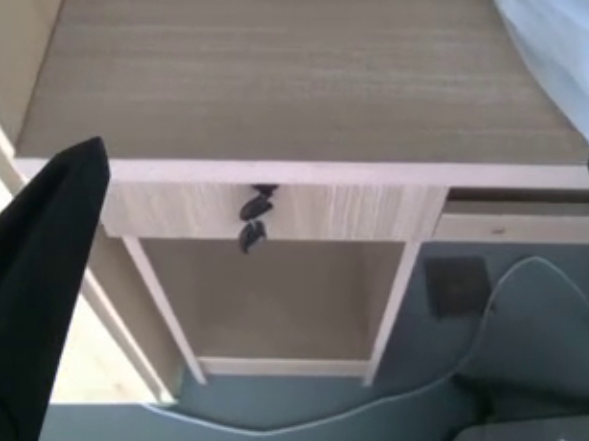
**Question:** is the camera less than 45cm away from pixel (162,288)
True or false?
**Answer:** False.

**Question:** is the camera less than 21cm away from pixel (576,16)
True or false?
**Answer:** False.

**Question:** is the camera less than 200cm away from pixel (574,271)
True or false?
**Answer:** True.

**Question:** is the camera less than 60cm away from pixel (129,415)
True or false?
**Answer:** False.

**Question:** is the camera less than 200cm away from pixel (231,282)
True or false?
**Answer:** True.

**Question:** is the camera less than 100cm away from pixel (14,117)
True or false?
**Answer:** True.

